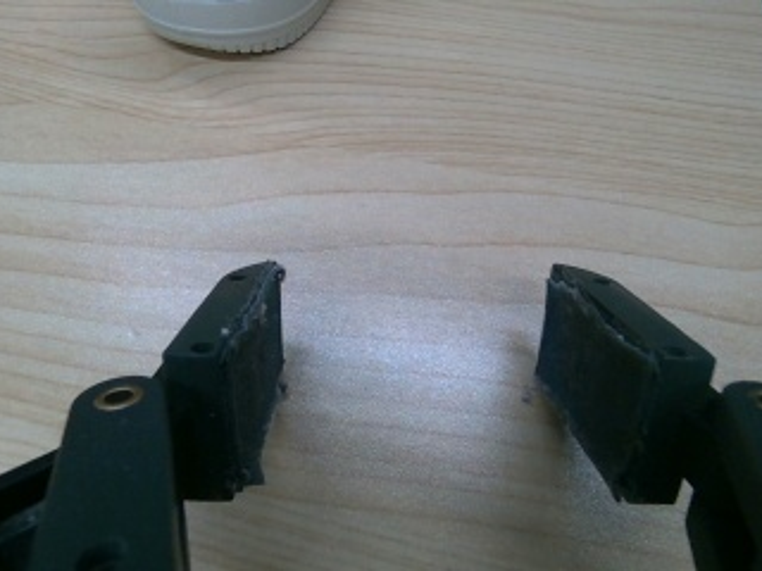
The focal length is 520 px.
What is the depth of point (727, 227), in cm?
12.9
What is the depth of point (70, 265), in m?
0.121
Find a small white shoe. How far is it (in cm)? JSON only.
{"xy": [239, 27], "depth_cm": 14.9}
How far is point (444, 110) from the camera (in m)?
0.147
